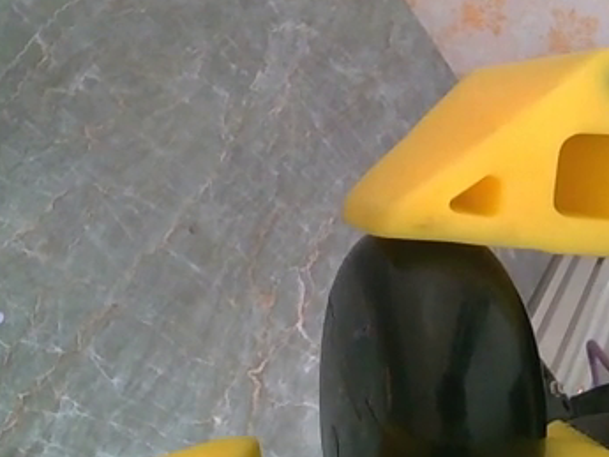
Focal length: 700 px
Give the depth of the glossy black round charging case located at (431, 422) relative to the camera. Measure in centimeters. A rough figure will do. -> About 7 centimeters.
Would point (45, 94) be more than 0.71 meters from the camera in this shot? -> No.
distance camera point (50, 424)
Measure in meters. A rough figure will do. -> About 0.33 meters.
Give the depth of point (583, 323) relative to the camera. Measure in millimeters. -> About 644 millimeters.
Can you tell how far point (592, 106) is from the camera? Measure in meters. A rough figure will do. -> About 0.08 meters.
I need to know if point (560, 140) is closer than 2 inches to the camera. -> No.
